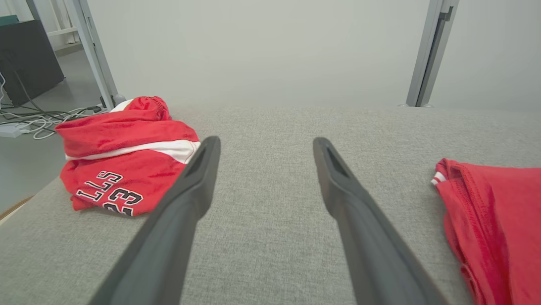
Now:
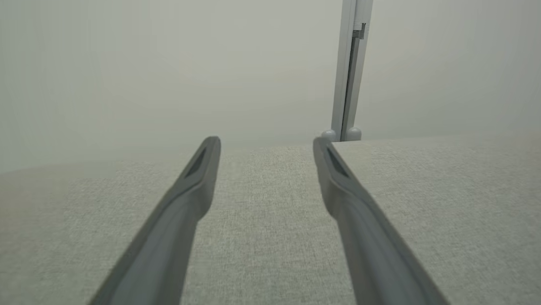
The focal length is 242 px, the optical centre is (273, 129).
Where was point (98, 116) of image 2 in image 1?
[216, 76]
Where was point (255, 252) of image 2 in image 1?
[364, 150]
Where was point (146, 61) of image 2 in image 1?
[257, 34]
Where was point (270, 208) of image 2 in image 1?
[370, 133]
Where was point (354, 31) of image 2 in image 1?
[441, 13]
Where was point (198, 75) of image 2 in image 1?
[296, 47]
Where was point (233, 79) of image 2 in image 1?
[324, 52]
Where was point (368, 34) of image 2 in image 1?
[455, 17]
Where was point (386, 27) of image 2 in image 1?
[473, 10]
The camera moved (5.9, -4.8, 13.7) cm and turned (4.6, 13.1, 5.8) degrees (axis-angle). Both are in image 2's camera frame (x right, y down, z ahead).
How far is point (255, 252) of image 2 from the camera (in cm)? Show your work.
In image 1: (364, 150)
Lens distortion: small
Without the rotation = (364, 150) rotated by (-4.6, -13.1, -5.8) degrees = (308, 162)
Parallax in y = 162 - 252 = -90 px
Pixels from centre = 162 - 129 = 33 px
Depth = (focal length × move down - pixels from centre × move ahead) / parallax = (242 × (-4.8) - 33 × 13.7) / (-90) = (-1161.6 - 452.1) / (-90) = -1613.7 / (-90) = 17.9 cm
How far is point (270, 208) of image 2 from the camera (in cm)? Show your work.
In image 1: (370, 133)
Lens distortion: small
Without the rotation = (370, 133) rotated by (-4.6, -13.1, -5.8) degrees = (311, 145)
Parallax in y = 145 - 208 = -63 px
Pixels from centre = 145 - 129 = 16 px
Depth = (focal length × move down - pixels from centre × move ahead) / parallax = (242 × (-4.8) - 16 × 13.7) / (-63) = (-1161.6 - 219.2) / (-63) = -1380.8 / (-63) = 21.9 cm
